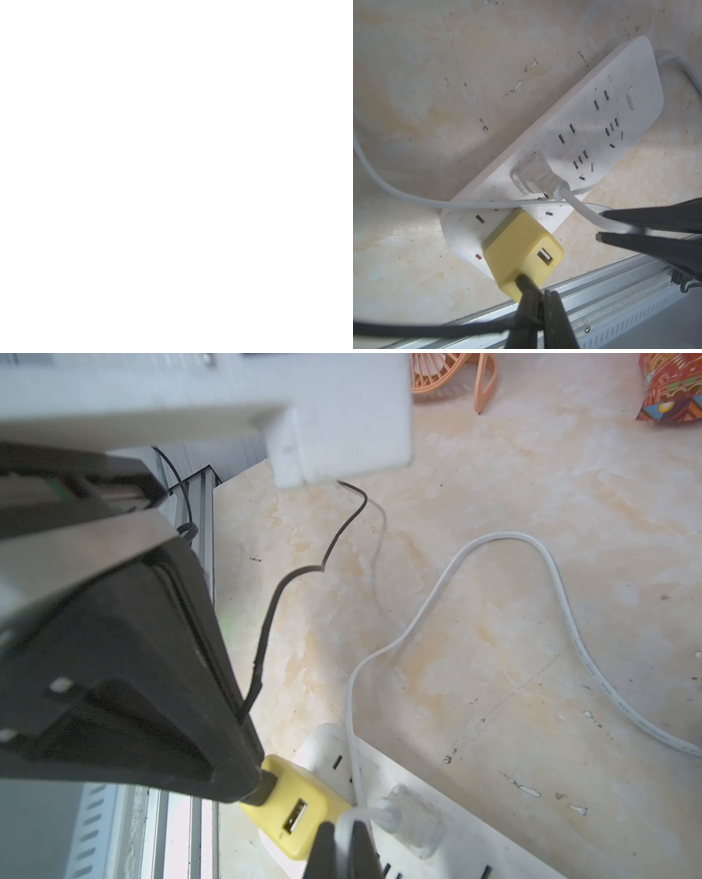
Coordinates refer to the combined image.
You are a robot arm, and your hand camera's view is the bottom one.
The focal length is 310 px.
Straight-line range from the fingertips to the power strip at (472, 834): 8.6 centimeters.
